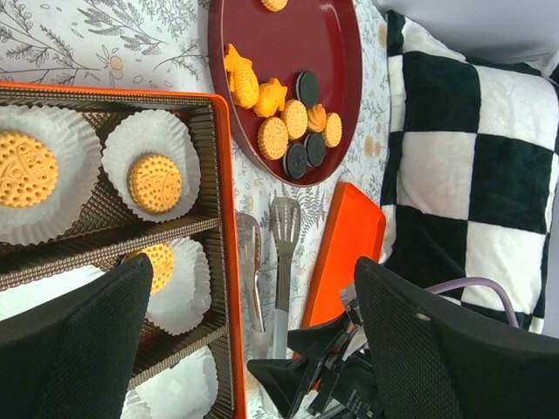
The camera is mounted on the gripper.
Of the orange cookie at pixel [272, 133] and the round orange biscuit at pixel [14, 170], which would the gripper's fingertips have to travel a shorter distance to reach?
A: the round orange biscuit
B: the orange cookie
Answer: A
As the frame is displayed, does the round orange biscuit sit down or up from the dark red plate at pixel [302, 38]?
A: down
B: up
Answer: A
Is the gripper to the left or right of the dark red plate at pixel [302, 38] in the image?
A: right
B: left
Answer: B
Tell me whether the dark red plate at pixel [302, 38] has to head closer to the camera or farther from the camera to reach the round orange biscuit.
A: closer
B: farther
Answer: A
